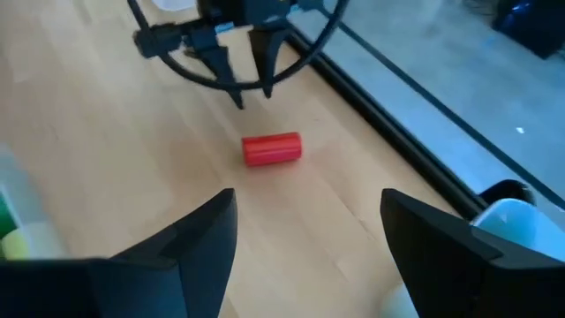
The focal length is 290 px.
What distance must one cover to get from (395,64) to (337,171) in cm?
178.4

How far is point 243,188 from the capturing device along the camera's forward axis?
29.4cm

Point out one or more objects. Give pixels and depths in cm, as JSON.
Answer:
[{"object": "table", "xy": [309, 230], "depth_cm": 27.7}]

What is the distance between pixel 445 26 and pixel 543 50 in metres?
0.689

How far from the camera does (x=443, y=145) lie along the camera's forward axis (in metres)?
1.514

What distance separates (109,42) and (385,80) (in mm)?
1638

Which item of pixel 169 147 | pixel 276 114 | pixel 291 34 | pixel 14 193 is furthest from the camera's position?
pixel 291 34

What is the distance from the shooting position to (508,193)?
298mm

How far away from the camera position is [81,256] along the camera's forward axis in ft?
0.793

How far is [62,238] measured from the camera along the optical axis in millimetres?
248

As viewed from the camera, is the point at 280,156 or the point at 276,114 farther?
the point at 276,114

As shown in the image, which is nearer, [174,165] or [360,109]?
[174,165]

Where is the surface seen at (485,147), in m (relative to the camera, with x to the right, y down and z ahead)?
(1.111, -0.059, 1.541)

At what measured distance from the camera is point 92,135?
307 millimetres

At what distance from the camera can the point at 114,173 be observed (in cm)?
28.6

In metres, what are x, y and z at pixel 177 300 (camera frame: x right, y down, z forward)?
(-0.022, 0.031, 0.061)

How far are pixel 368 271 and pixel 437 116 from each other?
5.344 ft

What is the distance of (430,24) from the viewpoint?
2.168m
